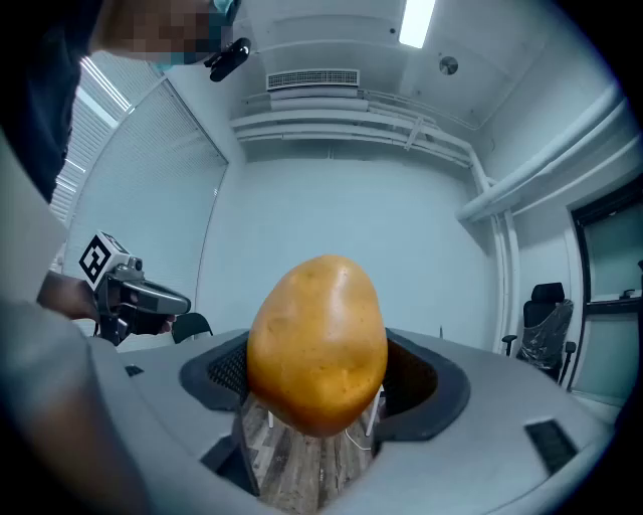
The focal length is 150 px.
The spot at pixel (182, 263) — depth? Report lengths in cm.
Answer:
Approximately 100.2 cm.
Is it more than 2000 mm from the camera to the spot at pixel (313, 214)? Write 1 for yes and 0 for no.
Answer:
0
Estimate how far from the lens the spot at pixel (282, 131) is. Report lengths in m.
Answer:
Roughly 1.415 m from the viewpoint.
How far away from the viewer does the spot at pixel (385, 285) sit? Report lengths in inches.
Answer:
The depth is 55.8 in.
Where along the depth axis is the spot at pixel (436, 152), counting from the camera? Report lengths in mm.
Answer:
The camera is 1399 mm from the spot at pixel (436, 152).
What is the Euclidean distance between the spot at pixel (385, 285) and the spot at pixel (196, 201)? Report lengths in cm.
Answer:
Straight line: 195.2 cm.
